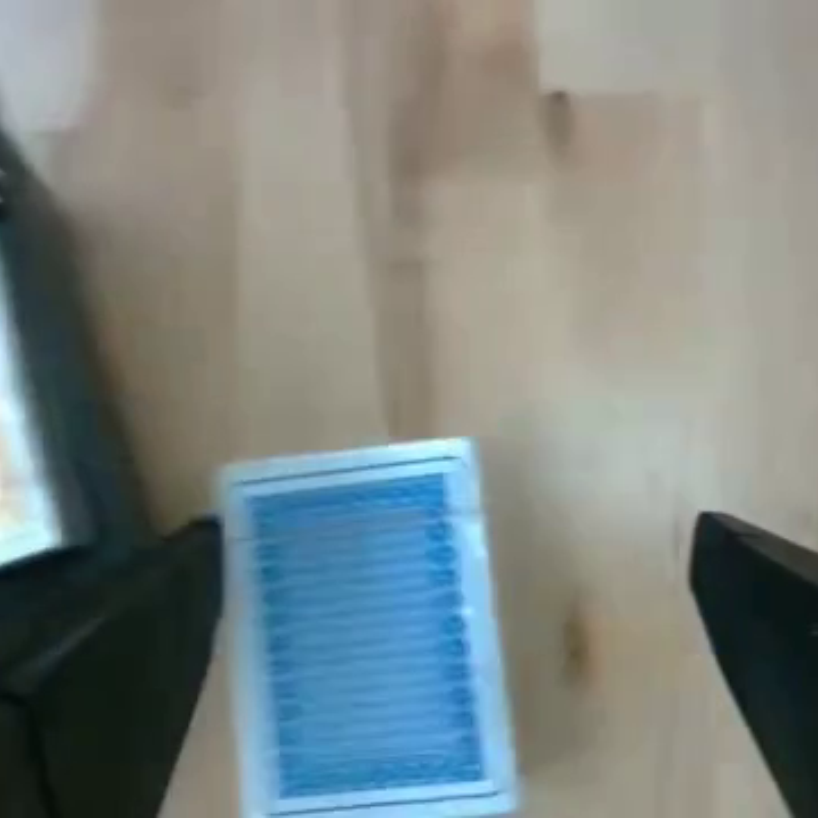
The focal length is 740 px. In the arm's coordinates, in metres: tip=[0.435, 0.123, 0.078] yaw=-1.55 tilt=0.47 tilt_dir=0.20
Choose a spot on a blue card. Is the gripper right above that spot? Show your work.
Blue card: at (371, 625)
Where the gripper would land: (464, 527)
Gap right in the picture ≈ -0.022 m
Gap up in the picture ≈ -0.024 m
Picture right, in the arm's axes = (cos(yaw), sin(yaw)) = (cos(-1.55), sin(-1.55)) = (0.021, -1.000)
Picture up, in the arm's axes = (-sin(yaw), cos(yaw)) = (1.000, 0.021)
Move = gap right × picture right + gap up × picture up = -0.022 × (0.021, -1.000) + (-0.024) × (1.000, 0.021) = (-0.024, 0.021) m
Goal = tip + move = (0.435, 0.123) + (-0.024, 0.021) = (0.411, 0.144) m
Length of the move = √((-0.024)² + 0.021²) = 0.032 m
Lined up (within 0.02 m)? 0.032 ≥ 0.02, so no
